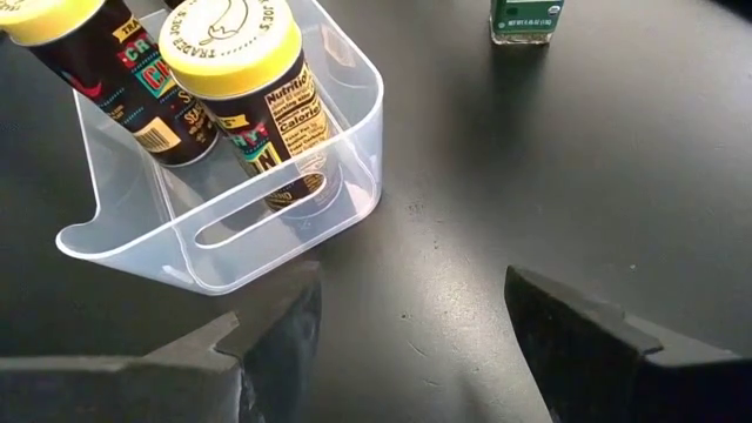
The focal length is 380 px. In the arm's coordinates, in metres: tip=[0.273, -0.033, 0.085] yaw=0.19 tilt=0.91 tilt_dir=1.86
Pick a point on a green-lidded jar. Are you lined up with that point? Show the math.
Green-lidded jar: at (523, 18)
Where the gripper would land if it went straight down: (426, 346)
Error right in the image: about 0.080 m
Error up in the image: about 0.208 m
Image right, in the arm's axes = (cos(yaw), sin(yaw)) = (cos(0.19), sin(0.19)) = (0.982, 0.189)
Image up, in the arm's axes = (-sin(yaw), cos(yaw)) = (-0.189, 0.982)
Move = error right * image right + error up * image up = 0.080 * (0.982, 0.189) + 0.208 * (-0.189, 0.982) = (0.039, 0.219) m
Goal = tip + move = (0.273, -0.033) + (0.039, 0.219) = (0.312, 0.186) m
Length of the move = sqrt(0.039^2 + 0.219^2) = 0.222 m
Lined up (within 0.02 m)? 0.222 >= 0.02, so no
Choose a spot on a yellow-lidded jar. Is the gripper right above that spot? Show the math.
Yellow-lidded jar: at (230, 40)
Where the gripper would land if it went straight down: (426, 346)
Error right in the image: about -0.060 m
Error up in the image: about 0.080 m
Image right, in the arm's axes = (cos(yaw), sin(yaw)) = (cos(0.19), sin(0.19)) = (0.982, 0.189)
Image up, in the arm's axes = (-sin(yaw), cos(yaw)) = (-0.189, 0.982)
Move = error right * image right + error up * image up = -0.060 * (0.982, 0.189) + 0.080 * (-0.189, 0.982) = (-0.074, 0.067) m
Goal = tip + move = (0.273, -0.033) + (-0.074, 0.067) = (0.199, 0.034) m
Length of the move = sqrt((-0.074)^2 + 0.067^2) = 0.100 m
Lined up (within 0.02 m)? 0.100 >= 0.02, so no
